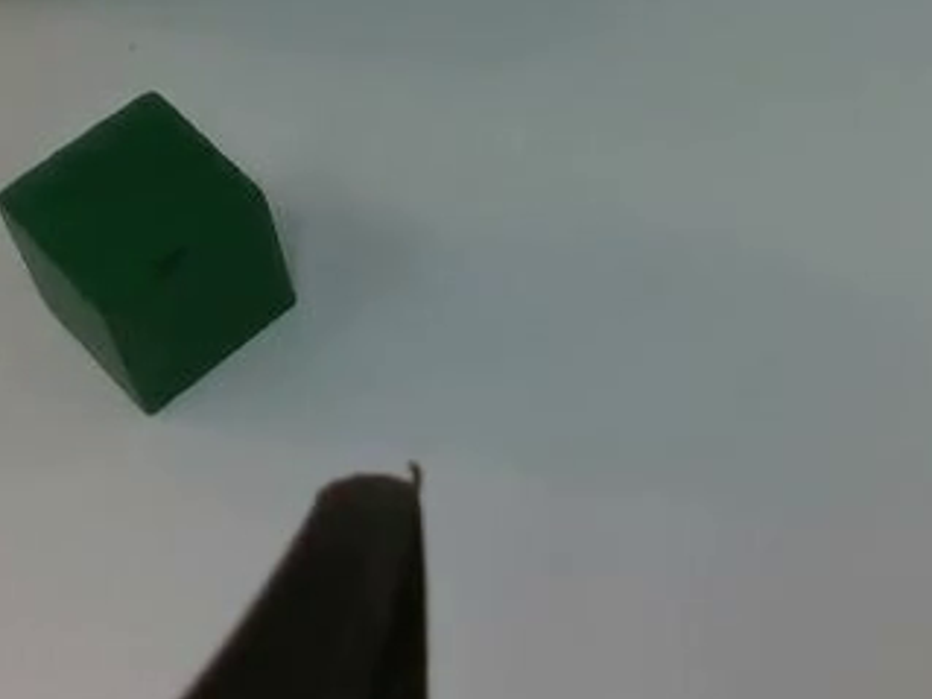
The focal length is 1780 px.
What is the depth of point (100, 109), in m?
0.517
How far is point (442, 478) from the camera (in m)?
0.433
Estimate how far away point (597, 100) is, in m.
0.506
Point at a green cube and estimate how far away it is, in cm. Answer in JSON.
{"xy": [150, 244], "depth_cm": 42.3}
